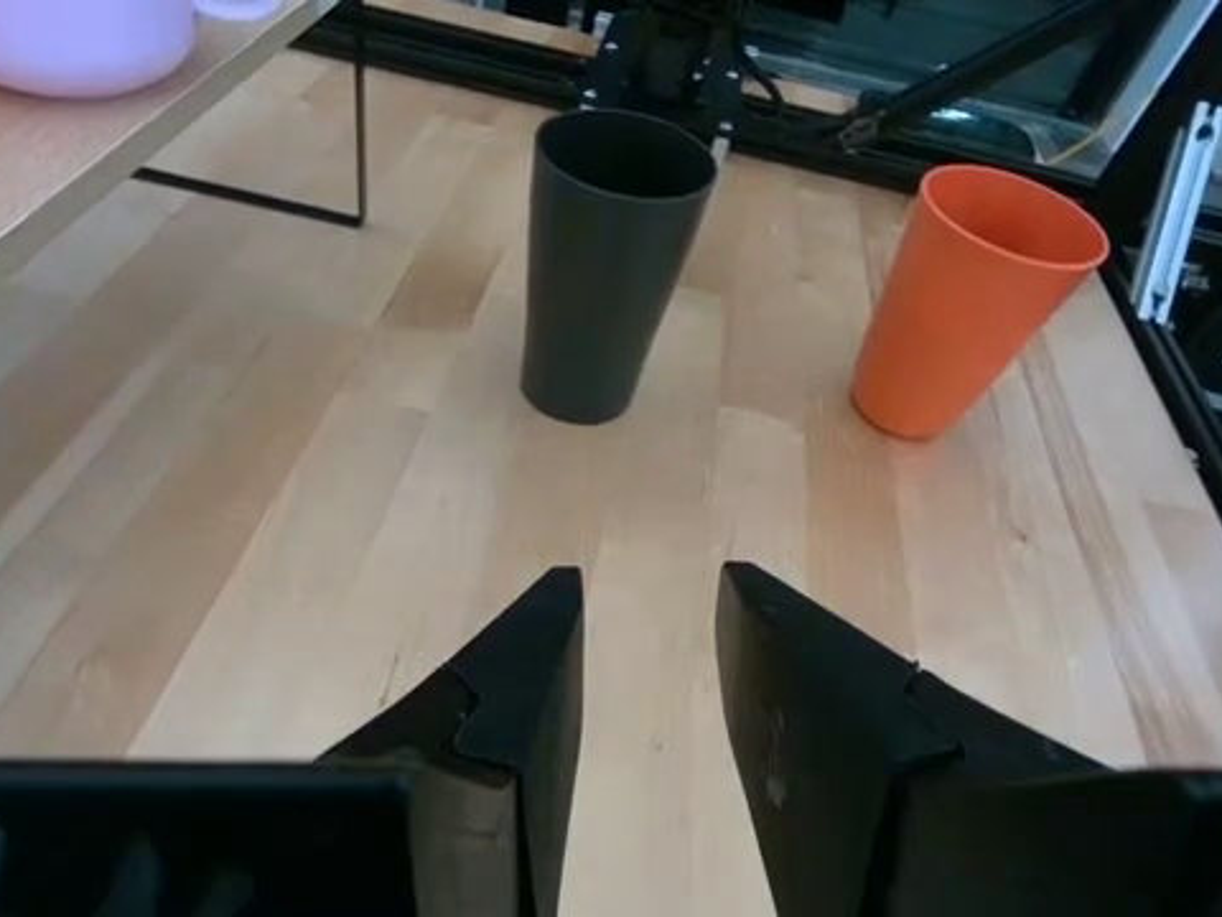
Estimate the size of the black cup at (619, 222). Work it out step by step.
True size ≈ 14.1 cm
Edges: (607, 419), (627, 114)
Apparent size = √((627 − 607)² + (419 − 114)²) = 306 px
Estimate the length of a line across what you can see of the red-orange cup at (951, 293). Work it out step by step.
True size ≈ 7.4 cm
Edges: (899, 248), (1018, 352)
Apparent size = √((1018 − 899)² + (352 − 248)²) = 158 px
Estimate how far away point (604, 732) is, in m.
0.307
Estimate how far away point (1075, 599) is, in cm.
39.0
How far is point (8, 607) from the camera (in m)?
0.301
